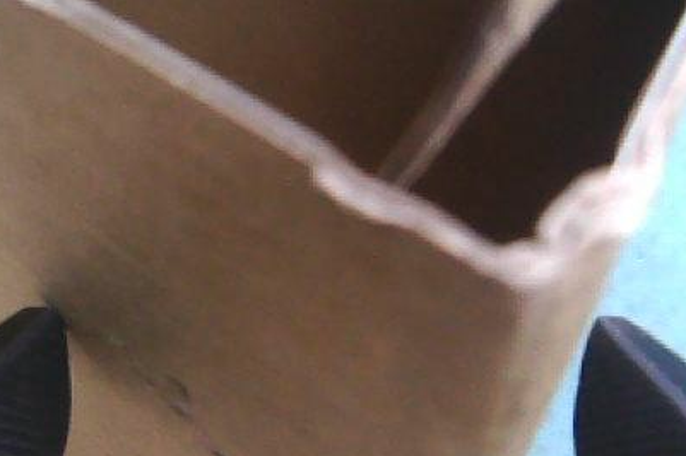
- Is the cover at column 267, row 275 less than 30 millimetres away from the gripper tips or not? True or false?
- False
